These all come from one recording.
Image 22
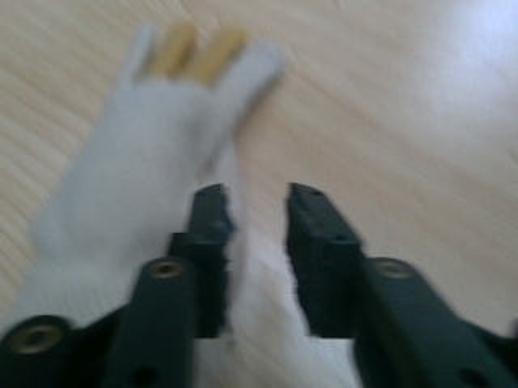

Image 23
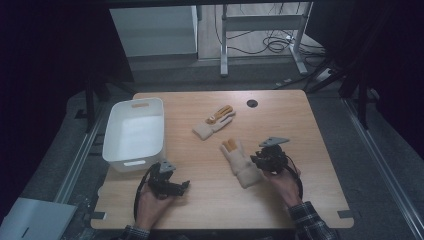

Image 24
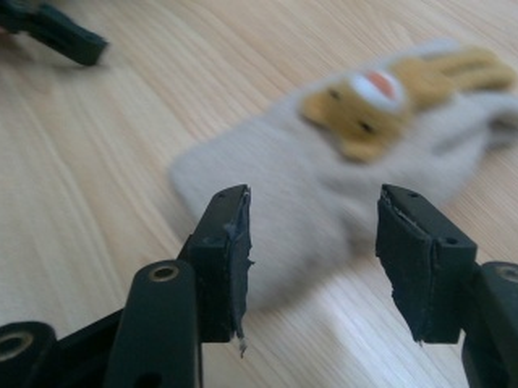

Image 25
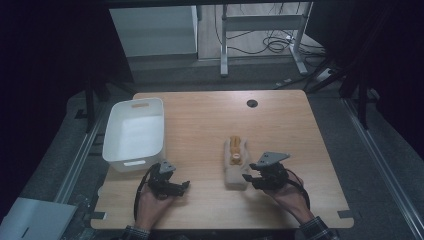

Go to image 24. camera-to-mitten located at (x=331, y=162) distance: 0.173m
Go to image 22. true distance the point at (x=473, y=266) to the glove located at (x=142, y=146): 0.147m
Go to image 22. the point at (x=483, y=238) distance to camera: 0.158m
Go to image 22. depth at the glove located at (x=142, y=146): 0.152m
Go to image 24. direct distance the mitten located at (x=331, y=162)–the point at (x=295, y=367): 0.095m
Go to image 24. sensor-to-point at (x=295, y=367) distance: 0.144m
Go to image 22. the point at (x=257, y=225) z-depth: 0.151m
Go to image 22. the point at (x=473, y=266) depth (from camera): 0.152m
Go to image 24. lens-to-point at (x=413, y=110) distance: 0.174m
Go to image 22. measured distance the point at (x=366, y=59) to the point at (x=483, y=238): 0.110m
